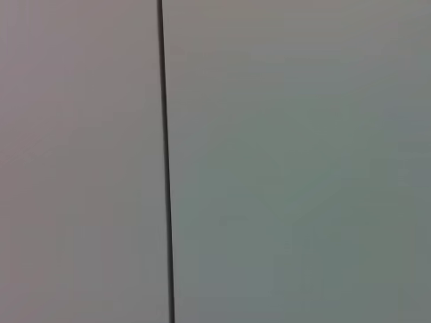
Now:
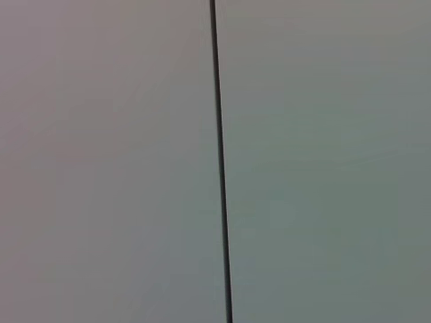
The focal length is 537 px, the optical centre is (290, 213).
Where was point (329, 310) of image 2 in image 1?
out of view
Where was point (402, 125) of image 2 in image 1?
[336, 169]
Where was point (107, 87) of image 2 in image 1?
[55, 127]
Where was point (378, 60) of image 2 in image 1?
[314, 109]
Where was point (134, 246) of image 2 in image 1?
[76, 281]
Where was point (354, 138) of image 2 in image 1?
[293, 179]
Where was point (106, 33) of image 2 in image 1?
[56, 76]
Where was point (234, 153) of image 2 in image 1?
[179, 192]
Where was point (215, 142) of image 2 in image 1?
[160, 181]
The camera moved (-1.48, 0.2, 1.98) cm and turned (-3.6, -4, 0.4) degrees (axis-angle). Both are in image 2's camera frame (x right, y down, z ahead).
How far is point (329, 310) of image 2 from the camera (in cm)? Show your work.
In image 1: out of view, so can't triangulate
Estimated depth ≈ 36.9 cm
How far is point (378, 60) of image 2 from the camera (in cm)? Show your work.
In image 1: (314, 109)
Lens distortion: small
Corrected for the turn = (314, 109) rotated by (3.6, 4, -0.4) degrees = (352, 73)
Parallax in x = 352 − 378 = -26 px
Pixels from centre = 352 − 290 = 62 px
Depth = (focal length × move right − pixels from centre × move ahead) / parallax = (537 × (-1.48) − 62 × 1.98) / (-26) = (-794.76 − 122.76) / (-26) = -917.52 / (-26) = 35.3 cm
